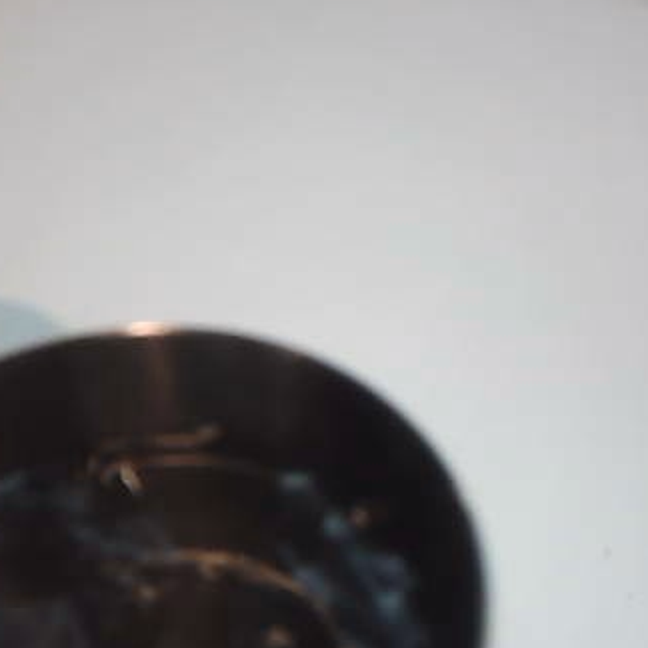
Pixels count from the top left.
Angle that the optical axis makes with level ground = 43°
